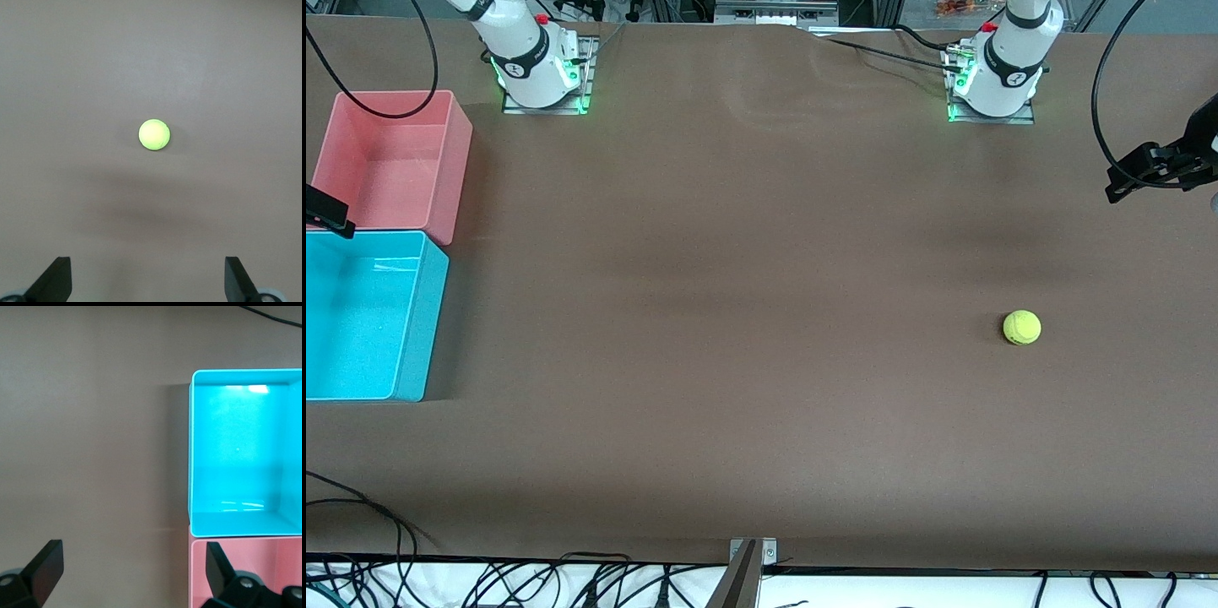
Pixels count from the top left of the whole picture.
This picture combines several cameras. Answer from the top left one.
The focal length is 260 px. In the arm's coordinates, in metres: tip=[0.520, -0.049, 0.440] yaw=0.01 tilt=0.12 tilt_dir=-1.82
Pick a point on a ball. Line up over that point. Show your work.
Ball: pixel (154, 135)
Where the gripper would land: (166, 151)
Error right in the image ≈ -0.023 m
Error up in the image ≈ 0.042 m
Image right, in the arm's axes = (cos(yaw), sin(yaw)) = (cos(0.01), sin(0.01)) = (1.000, 0.010)
Image up, in the arm's axes = (-sin(yaw), cos(yaw)) = (-0.010, 1.000)
Move = error right × image right + error up × image up = -0.023 × (1.000, 0.010) + 0.042 × (-0.010, 1.000) = (-0.023, 0.042) m
New position = tip + move = (0.520, -0.049) + (-0.023, 0.042) = (0.497, -0.007) m
Length of the move = √((-0.023)² + 0.042²) = 0.048 m
Lined up before moving (within 0.02 m)? 0.048 ≥ 0.02, so no
